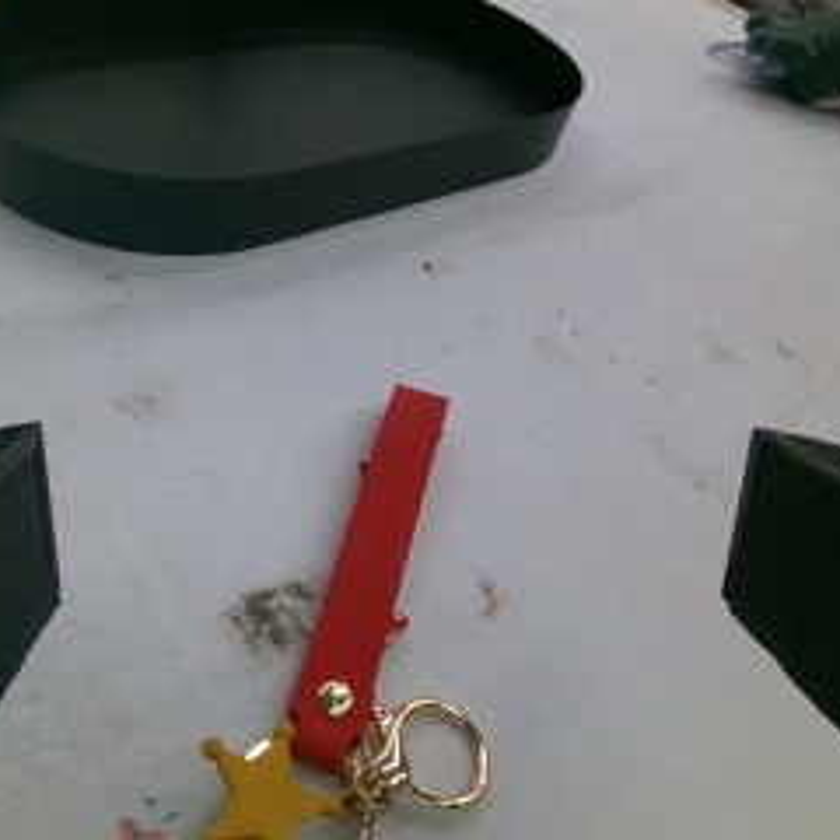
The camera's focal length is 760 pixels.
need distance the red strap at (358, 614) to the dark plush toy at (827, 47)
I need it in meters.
approx. 0.503 meters
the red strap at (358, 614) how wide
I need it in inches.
approx. 0.6 inches
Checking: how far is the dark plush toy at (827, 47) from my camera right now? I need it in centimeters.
approx. 46.5 centimeters
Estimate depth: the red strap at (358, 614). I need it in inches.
approx. 7.0 inches
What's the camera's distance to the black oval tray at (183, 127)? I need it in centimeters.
approx. 31.9 centimeters
